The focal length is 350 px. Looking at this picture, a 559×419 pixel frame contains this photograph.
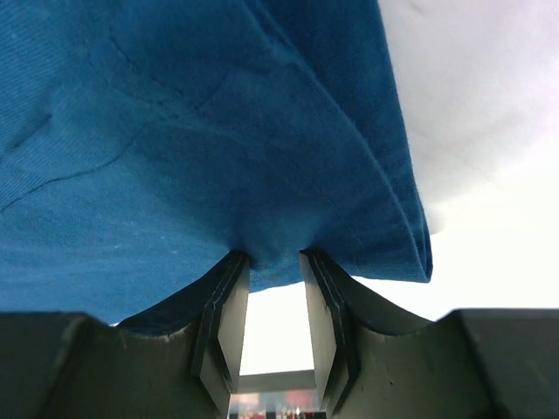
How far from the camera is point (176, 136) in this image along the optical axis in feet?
0.299

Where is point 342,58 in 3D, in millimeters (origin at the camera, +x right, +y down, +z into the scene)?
(14, -32, 74)

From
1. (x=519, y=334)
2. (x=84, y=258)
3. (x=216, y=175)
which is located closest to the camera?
(x=519, y=334)

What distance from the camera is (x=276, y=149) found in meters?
0.093

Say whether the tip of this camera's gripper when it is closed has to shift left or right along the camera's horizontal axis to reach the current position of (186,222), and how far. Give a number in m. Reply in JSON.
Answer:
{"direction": "left", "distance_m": 0.029}

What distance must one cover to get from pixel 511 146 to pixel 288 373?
364 millimetres

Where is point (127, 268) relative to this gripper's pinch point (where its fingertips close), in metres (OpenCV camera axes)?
(-0.066, 0.009, 0.008)

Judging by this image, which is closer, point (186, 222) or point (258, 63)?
point (258, 63)

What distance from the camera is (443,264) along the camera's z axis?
0.157 meters

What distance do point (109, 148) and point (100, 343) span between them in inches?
2.76

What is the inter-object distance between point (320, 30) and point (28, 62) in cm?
6.3

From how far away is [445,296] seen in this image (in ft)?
0.623

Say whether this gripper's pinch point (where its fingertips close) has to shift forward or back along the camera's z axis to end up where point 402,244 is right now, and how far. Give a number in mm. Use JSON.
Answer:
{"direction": "back", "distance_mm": 20}

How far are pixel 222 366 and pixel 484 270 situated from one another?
0.134 metres

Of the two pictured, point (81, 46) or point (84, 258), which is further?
point (84, 258)

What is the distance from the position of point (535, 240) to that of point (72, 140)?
0.557ft

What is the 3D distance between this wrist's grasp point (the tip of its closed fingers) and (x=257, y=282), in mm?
24

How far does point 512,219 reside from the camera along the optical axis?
12.6 cm

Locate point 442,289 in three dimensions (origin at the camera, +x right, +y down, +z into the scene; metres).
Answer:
(0.088, 0.043, 0.182)

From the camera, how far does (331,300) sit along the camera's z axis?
87 millimetres

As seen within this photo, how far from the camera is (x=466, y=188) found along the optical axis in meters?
0.110

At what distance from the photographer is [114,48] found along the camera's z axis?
72 mm

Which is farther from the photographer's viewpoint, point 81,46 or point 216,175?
point 216,175

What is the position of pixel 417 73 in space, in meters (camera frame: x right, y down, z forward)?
(0.031, -0.030, 0.076)

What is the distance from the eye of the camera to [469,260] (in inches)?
6.02

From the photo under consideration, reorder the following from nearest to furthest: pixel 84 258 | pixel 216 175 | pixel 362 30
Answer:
1. pixel 362 30
2. pixel 216 175
3. pixel 84 258

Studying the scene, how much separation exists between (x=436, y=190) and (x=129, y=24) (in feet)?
0.319
